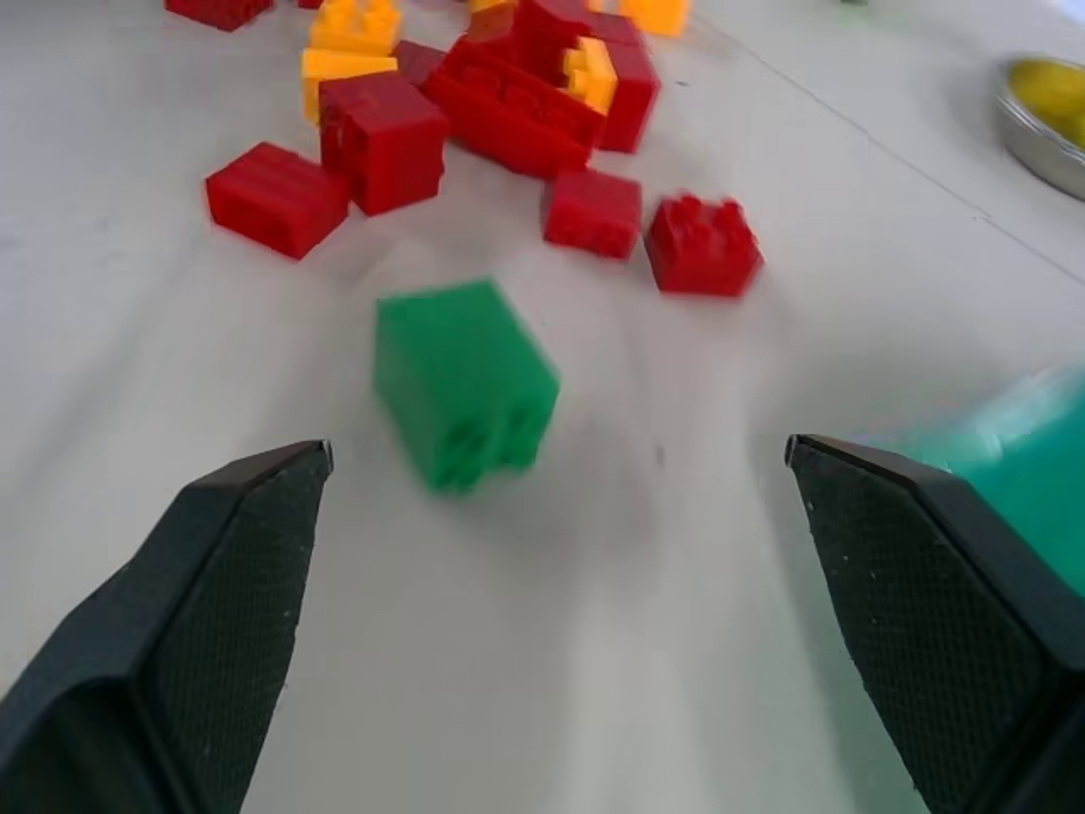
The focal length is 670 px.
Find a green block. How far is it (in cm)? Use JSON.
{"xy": [463, 384], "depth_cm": 14.4}
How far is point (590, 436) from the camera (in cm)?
18.4
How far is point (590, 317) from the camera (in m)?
0.214
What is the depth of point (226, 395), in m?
0.166
